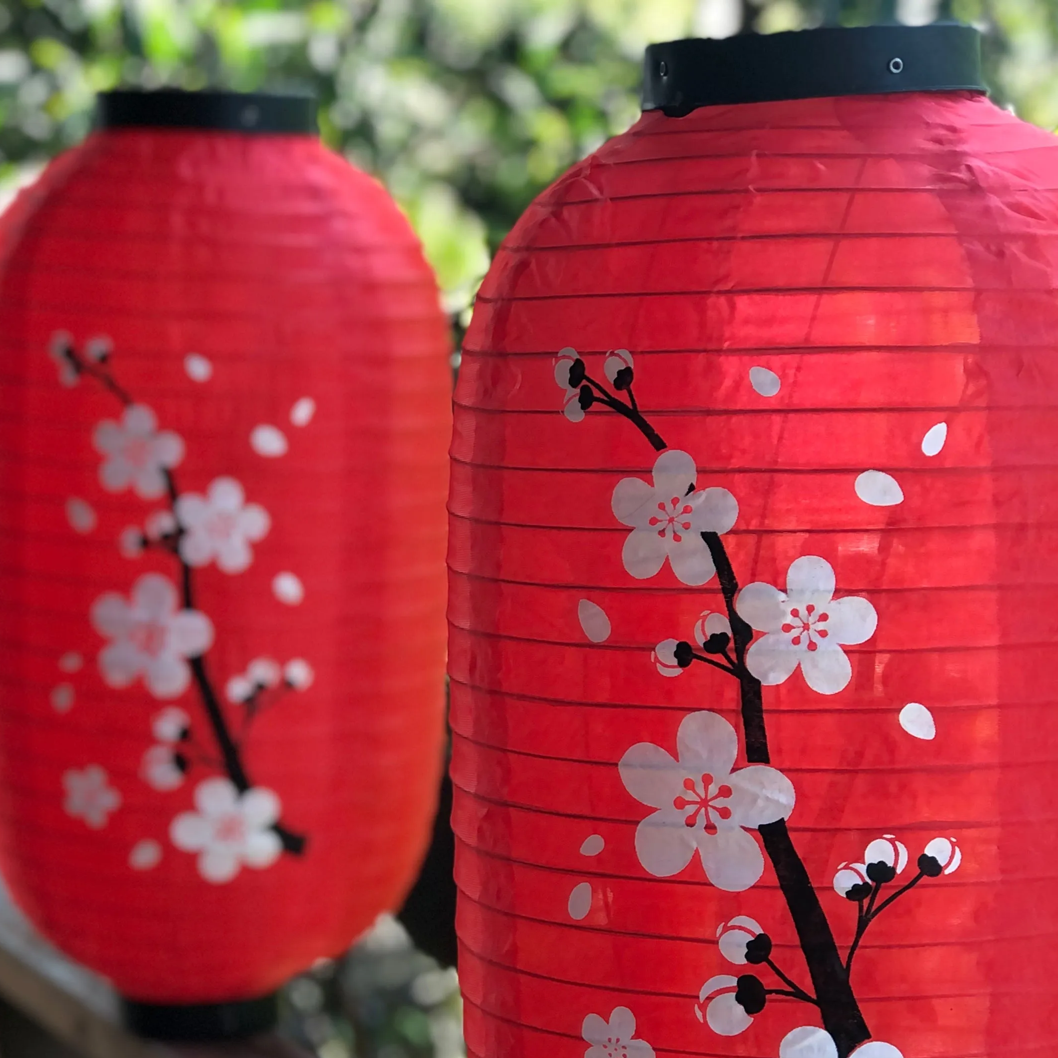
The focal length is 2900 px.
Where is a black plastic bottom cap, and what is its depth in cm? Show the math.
Position in the image: (203, 1019)
Endpoints: (126, 1022), (277, 1016)
Size in pixels = √((277 − 126)² + (1022 − 1016)²) = 151 px
True size ≈ 7.7 cm
Depth = focal length × true size ÷ size in pixels = 2900 × 7.7 ÷ 151 = 147.9 cm
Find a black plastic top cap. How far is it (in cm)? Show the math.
Position in the image: (811, 65)
Endpoints: (647, 77), (979, 53)
Size in pixels = √((979 − 647)² + (77 − 53)²) = 333 px
True size ≈ 10.6 cm
Depth = focal length × true size ÷ size in pixels = 2900 × 10.6 ÷ 333 = 92.3 cm
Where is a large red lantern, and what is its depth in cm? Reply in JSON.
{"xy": [829, 725], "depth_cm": 88.9}
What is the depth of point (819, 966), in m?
0.899
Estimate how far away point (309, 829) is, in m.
1.361
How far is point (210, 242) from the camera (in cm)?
128.9
